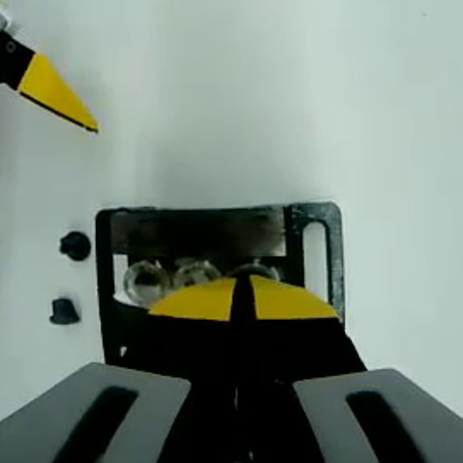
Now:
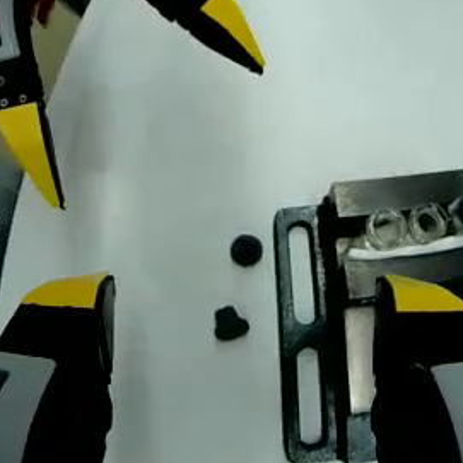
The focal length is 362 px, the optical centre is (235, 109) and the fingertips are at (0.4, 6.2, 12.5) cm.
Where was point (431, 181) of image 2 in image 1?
[242, 223]
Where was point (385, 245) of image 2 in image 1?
[147, 296]
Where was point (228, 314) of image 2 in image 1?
[62, 305]
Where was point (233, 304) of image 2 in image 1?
[66, 296]
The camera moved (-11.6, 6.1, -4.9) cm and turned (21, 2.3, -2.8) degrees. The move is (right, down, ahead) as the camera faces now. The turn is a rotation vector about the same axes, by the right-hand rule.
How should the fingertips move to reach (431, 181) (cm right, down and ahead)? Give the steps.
Match in image 1: (242, 223)
Lens distortion: too large to triangulate
Depth ≈ 17.0 cm
Right of the camera ≈ 10.4 cm
Down from the camera ≈ 3.9 cm
From the fingertips = (right, down, depth) - fingertips = (10.4, 3.9, 17.0) - (0.4, 6.2, 12.5) = (10.0, -2.3, 4.5) cm
Between the fingers? no
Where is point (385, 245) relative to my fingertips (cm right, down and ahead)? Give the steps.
Match in image 1: (147, 296)
Lens distortion: too large to triangulate
Depth ≈ 14.8 cm
Right of the camera ≈ 6.9 cm
Down from the camera ≈ 6.2 cm
From the fingertips = (right, down, depth) - fingertips = (6.9, 6.2, 14.8) - (0.4, 6.2, 12.5) = (6.5, 0.0, 2.3) cm
Between the fingers? no
